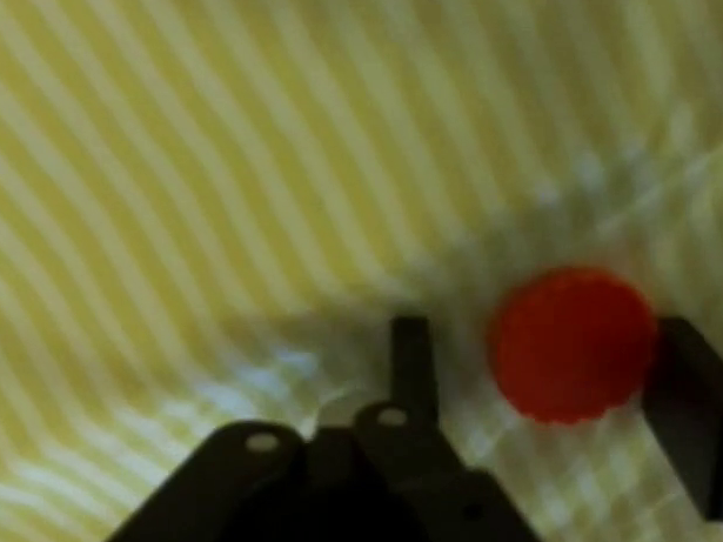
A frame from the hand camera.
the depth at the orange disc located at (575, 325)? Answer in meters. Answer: Around 0.156 m.
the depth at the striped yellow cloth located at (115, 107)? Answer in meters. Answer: Around 0.140 m.
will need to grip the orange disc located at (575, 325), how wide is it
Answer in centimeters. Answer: Maybe 3.0 cm.
